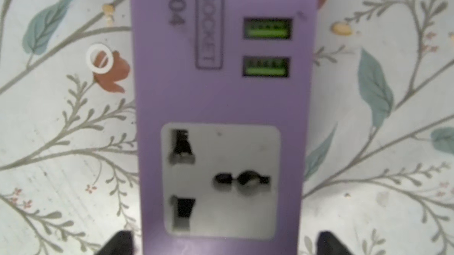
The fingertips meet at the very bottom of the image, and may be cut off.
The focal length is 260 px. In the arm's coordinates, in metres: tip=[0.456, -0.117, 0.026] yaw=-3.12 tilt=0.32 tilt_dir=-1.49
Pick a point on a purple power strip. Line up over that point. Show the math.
Purple power strip: at (221, 54)
Where the gripper would land: (228, 246)
Error right in the picture ≈ -0.003 m
Error up in the picture ≈ 0.065 m
Picture right, in the arm's axes = (cos(yaw), sin(yaw)) = (cos(-3.12), sin(-3.12)) = (-1.000, -0.022)
Picture up, in the arm's axes = (-sin(yaw), cos(yaw)) = (0.022, -1.000)
Move = error right × picture right + error up × picture up = -0.003 × (-1.000, -0.022) + 0.065 × (0.022, -1.000) = (0.004, -0.065) m
Goal = tip + move = (0.456, -0.117) + (0.004, -0.065) = (0.460, -0.182) m
Length of the move = √(0.004² + (-0.065)²) = 0.065 m
Lined up to begin with (within 0.02 m)? 0.065 ≥ 0.02, so no
